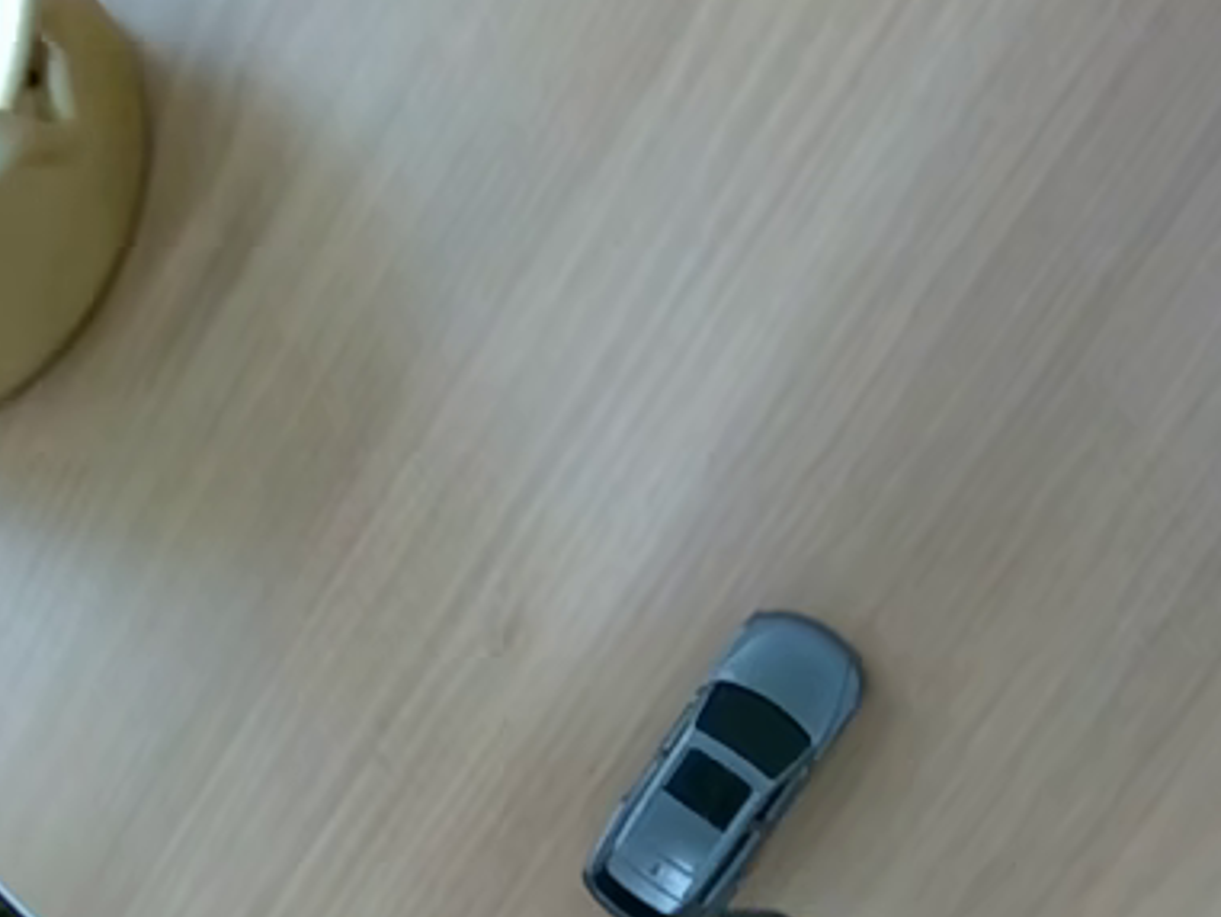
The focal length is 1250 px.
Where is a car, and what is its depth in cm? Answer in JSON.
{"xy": [783, 687], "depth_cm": 22.9}
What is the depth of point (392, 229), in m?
0.290
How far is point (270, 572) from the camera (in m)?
0.289
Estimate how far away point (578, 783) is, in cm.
25.7
